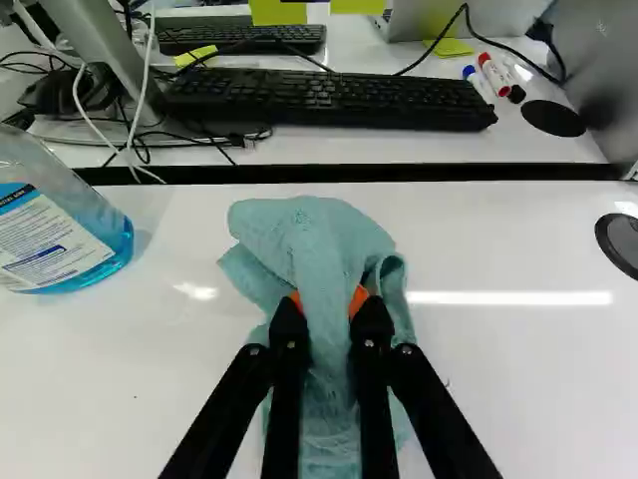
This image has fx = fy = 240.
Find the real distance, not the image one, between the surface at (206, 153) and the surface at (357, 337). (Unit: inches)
Approx. 12.0 inches
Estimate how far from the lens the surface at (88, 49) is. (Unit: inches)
Approx. 9.2 inches
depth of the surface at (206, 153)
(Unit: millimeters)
Approx. 307 millimeters
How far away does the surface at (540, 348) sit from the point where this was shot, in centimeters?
Approx. 19.3 centimeters
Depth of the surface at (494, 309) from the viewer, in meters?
Approx. 0.209 meters
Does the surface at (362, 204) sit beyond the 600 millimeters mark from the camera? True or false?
False
